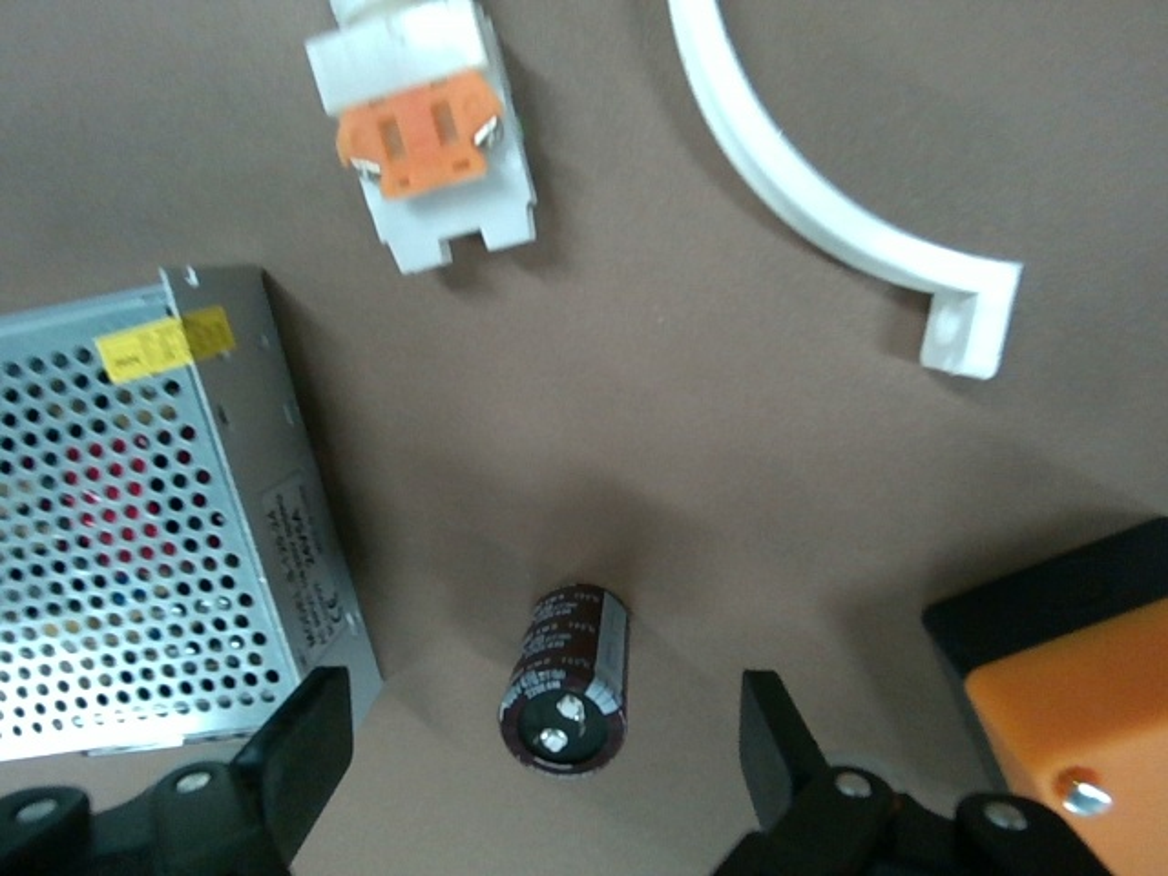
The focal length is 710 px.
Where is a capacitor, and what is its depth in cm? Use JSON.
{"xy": [564, 674], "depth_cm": 16.0}
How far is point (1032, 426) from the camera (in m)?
0.180
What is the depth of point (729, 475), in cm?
19.0
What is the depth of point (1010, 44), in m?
0.158
